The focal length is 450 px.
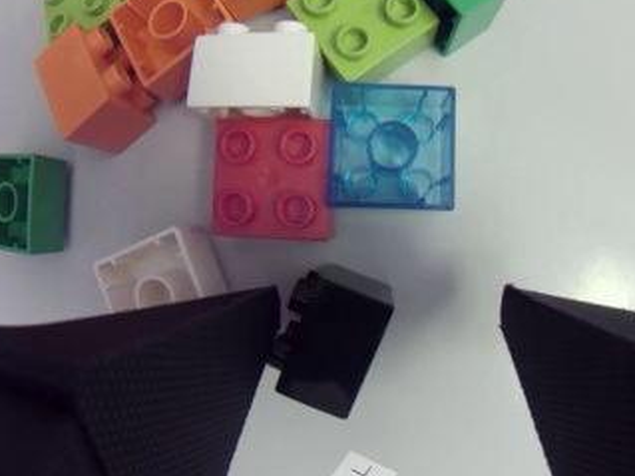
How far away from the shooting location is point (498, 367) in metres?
0.130

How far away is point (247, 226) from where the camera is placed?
118 millimetres

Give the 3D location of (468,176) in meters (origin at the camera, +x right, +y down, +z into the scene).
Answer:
(0.045, -0.018, 0.129)

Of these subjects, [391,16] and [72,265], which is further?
[72,265]

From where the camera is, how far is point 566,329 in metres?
0.074

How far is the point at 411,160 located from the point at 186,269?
67 millimetres

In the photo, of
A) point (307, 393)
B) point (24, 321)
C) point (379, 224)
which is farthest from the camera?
point (24, 321)

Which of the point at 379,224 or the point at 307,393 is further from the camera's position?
the point at 379,224

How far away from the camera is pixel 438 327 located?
0.132 m

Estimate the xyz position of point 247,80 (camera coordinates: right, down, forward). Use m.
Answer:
(-0.018, -0.037, 0.104)

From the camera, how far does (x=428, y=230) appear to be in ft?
0.430

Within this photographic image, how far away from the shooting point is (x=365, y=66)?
11.3 centimetres

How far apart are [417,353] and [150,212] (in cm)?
9.5

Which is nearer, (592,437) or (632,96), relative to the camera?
(592,437)

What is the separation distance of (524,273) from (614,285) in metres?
0.033

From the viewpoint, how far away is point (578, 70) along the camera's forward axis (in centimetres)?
12.2

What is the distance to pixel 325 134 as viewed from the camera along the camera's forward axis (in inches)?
4.48

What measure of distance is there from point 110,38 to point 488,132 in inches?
4.78

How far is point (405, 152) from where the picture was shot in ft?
0.362

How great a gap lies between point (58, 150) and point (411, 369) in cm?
14.4

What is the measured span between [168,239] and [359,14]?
8.0cm

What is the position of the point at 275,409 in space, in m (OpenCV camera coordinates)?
(-0.015, 0.056, 0.140)

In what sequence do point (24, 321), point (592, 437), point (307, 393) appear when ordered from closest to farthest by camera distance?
1. point (592, 437)
2. point (307, 393)
3. point (24, 321)
